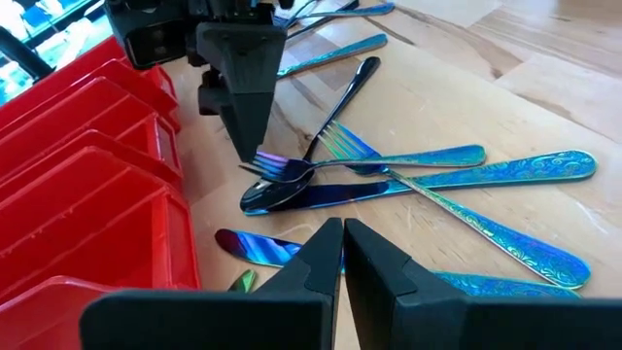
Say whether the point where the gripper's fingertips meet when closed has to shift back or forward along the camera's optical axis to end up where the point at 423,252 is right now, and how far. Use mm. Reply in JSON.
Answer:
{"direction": "forward", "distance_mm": 71}

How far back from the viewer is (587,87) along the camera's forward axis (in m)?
0.204

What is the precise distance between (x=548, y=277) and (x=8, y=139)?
41.3cm

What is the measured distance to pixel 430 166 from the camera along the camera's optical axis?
21.3 centimetres

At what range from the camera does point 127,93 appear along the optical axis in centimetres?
29.3

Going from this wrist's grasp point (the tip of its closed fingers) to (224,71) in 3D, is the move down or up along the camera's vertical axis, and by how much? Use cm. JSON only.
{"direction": "up", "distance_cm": 9.0}

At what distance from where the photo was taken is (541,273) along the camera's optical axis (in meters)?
0.151

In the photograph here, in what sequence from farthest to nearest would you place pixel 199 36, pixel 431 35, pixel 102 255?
pixel 431 35 → pixel 102 255 → pixel 199 36

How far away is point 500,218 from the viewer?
17.6 cm

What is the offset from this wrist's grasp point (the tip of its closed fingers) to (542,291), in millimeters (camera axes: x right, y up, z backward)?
(97, -34, -36)

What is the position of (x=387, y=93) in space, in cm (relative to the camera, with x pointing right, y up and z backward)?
(6.4, 7.4, -27.6)

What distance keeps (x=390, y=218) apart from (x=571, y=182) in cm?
10.1

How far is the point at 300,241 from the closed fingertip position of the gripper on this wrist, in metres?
0.111

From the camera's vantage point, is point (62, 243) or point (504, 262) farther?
point (62, 243)

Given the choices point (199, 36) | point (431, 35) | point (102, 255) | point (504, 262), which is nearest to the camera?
point (504, 262)

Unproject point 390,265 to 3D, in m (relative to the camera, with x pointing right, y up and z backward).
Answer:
(0.017, -0.019, -0.070)

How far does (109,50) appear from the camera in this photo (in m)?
0.357

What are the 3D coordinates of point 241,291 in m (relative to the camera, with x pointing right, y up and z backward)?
(-0.049, -0.075, -0.210)

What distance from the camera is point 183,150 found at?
0.347 m

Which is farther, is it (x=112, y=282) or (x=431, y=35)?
(x=431, y=35)

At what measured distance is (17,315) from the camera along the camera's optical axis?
0.422 ft

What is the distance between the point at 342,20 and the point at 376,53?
105 mm

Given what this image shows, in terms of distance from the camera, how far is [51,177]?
0.193 metres

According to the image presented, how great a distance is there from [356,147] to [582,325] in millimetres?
218

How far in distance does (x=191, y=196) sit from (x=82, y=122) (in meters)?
0.124

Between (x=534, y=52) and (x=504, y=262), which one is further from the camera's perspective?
(x=534, y=52)

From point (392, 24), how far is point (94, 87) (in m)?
0.301
